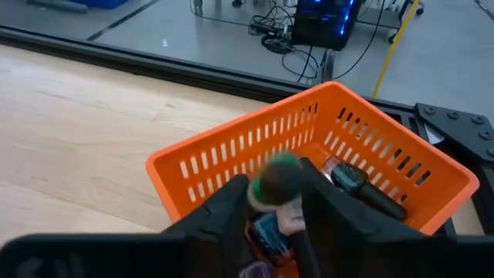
With respect to the fingers, the bin at 351,181 is located on the right.
Measured from the camera, the bin at 351,181 is 7.0 in away.
